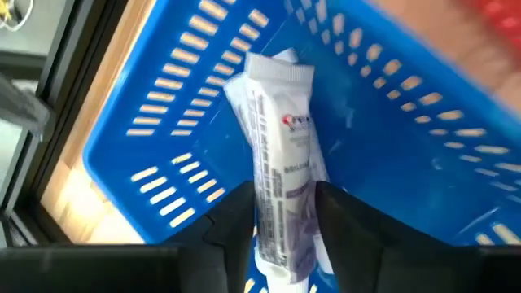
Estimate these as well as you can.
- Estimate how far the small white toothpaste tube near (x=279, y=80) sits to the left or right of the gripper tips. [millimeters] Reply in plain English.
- Around 4 millimeters left.
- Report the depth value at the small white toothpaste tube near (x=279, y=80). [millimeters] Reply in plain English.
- 87 millimeters or so.
